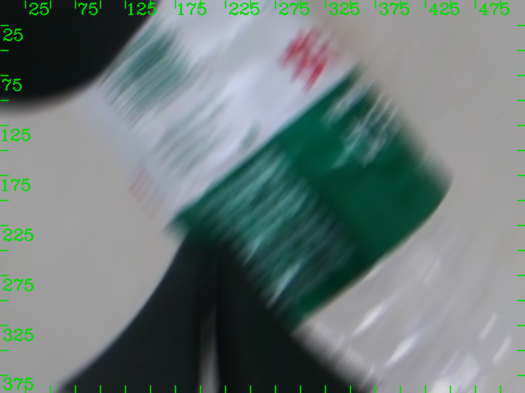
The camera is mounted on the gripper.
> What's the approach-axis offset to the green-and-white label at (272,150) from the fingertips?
0.9 centimetres
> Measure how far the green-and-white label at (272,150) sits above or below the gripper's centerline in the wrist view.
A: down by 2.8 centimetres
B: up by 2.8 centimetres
B
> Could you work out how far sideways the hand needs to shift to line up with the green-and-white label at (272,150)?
right by 1.3 centimetres
